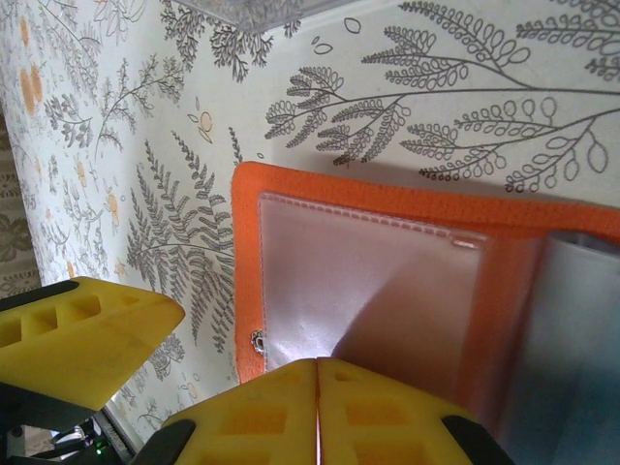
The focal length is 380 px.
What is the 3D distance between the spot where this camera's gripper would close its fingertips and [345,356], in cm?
0.9

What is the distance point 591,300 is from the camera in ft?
0.20

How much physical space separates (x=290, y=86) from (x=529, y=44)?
0.203ft

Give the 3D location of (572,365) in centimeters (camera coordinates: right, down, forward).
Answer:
(4.6, 2.3, 6.6)

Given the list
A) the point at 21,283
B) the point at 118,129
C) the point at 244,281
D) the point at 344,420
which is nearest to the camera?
the point at 344,420

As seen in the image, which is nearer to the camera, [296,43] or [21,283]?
[296,43]

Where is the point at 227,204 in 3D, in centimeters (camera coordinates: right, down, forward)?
(-3.2, -1.0, 14.3)

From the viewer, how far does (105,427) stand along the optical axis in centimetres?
36.2

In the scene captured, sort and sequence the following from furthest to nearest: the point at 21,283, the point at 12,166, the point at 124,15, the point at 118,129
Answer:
the point at 21,283, the point at 12,166, the point at 118,129, the point at 124,15

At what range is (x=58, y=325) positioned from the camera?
0.13 meters

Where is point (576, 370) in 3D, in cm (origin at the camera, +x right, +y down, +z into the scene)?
(4.6, 2.4, 6.5)

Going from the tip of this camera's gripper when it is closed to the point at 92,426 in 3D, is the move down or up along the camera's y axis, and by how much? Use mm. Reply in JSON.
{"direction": "down", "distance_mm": 166}

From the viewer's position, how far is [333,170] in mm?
103

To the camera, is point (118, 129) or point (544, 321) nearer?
point (544, 321)

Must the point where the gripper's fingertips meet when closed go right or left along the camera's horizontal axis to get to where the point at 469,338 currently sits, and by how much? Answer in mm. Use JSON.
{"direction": "right", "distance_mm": 29}

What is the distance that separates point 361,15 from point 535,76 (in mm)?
42

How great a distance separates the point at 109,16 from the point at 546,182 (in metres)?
0.20

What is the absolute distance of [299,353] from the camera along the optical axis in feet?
0.37

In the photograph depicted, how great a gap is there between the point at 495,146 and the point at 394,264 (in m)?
0.03

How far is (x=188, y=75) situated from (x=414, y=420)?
138 millimetres

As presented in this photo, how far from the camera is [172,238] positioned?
0.598 ft

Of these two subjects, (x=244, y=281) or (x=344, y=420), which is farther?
(x=244, y=281)

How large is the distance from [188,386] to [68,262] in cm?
22.6

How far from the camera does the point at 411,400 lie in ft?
0.23

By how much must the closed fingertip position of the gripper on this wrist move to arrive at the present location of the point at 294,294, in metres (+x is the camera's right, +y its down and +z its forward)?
(-0.007, -0.018, 0.014)

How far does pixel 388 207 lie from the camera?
8.0cm

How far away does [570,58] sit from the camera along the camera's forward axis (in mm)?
62
